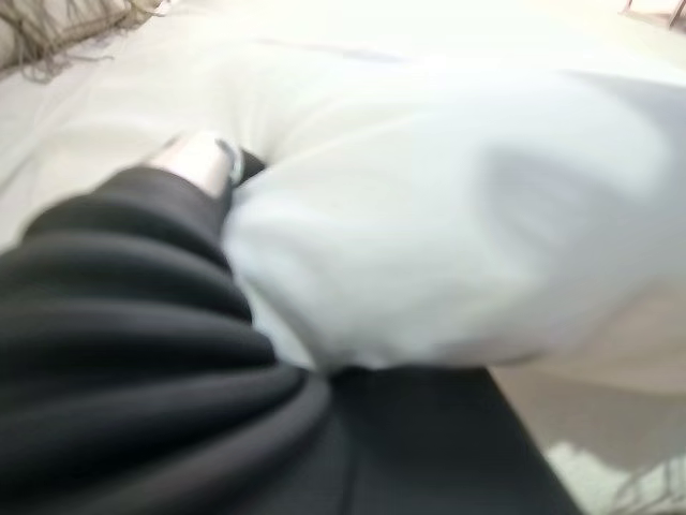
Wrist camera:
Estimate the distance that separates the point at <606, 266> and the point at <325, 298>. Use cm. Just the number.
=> 7.0
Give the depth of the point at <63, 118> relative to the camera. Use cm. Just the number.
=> 50.0
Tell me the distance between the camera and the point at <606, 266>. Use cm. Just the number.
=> 7.9
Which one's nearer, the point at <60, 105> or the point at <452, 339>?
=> point at <452, 339>
